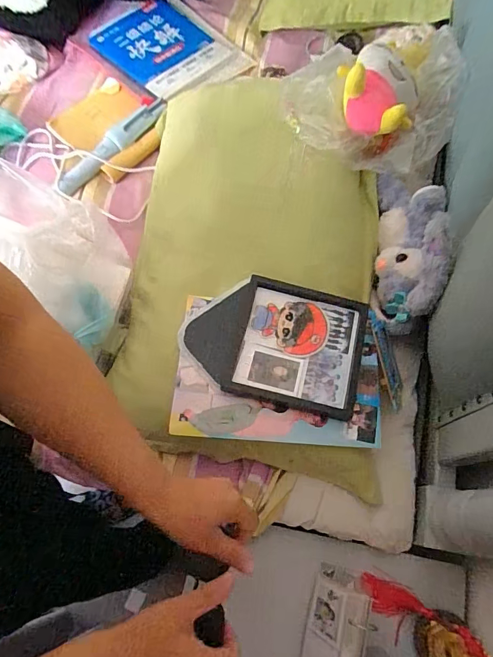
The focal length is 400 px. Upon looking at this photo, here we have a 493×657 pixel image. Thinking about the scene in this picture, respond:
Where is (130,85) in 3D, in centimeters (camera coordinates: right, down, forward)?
(-22.9, -48.2, 88.5)

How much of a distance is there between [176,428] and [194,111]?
58.4 centimetres

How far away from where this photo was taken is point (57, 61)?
943 millimetres

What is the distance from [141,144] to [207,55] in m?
0.264

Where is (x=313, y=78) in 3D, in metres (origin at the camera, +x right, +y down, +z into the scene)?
(0.100, -0.357, 0.619)

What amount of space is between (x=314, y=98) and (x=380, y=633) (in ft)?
2.526

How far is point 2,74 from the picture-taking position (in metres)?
0.945

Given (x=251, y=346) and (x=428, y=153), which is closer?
(x=251, y=346)

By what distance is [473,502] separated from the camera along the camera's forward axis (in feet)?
1.341

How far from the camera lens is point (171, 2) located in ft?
3.346

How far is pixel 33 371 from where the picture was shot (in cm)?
31.7

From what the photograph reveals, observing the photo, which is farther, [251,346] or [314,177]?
[314,177]

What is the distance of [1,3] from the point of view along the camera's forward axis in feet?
3.116

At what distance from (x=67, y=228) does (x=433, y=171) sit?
541 millimetres

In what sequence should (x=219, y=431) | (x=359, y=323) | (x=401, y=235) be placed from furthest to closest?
(x=401, y=235) > (x=359, y=323) > (x=219, y=431)

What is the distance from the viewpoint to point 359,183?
63.2 centimetres

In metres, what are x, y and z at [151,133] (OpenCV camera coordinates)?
(-0.171, -0.353, 0.797)

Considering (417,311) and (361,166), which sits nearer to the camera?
(417,311)

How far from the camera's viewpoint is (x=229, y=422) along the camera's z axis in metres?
0.488

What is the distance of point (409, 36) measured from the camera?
32.96 inches

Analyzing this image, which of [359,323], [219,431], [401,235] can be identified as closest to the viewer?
[219,431]

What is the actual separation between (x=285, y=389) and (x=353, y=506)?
7.72 inches

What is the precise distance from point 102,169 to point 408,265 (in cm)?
57.0
